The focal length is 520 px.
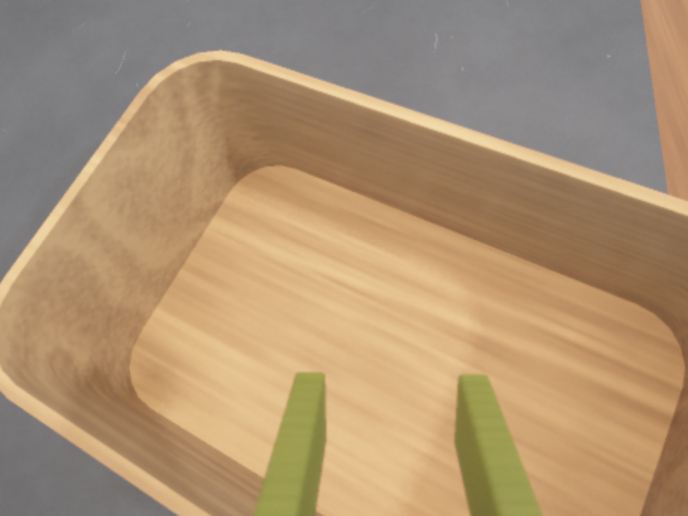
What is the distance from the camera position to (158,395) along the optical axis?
0.723 feet

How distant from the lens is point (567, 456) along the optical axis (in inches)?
7.16

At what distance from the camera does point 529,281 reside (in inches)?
8.13

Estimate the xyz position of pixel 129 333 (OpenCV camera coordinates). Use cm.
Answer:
(-9.1, 3.2, 22.6)

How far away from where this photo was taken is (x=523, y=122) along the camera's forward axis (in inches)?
9.28

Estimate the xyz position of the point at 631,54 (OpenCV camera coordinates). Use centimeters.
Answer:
(13.4, -9.4, 23.7)

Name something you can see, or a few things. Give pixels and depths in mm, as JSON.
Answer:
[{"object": "bin", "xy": [396, 299], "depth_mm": 215}]

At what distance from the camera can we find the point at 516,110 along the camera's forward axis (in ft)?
0.783

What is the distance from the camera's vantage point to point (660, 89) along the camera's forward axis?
23.0 centimetres

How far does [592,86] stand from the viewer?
0.235 m

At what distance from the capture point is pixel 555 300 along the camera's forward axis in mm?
202
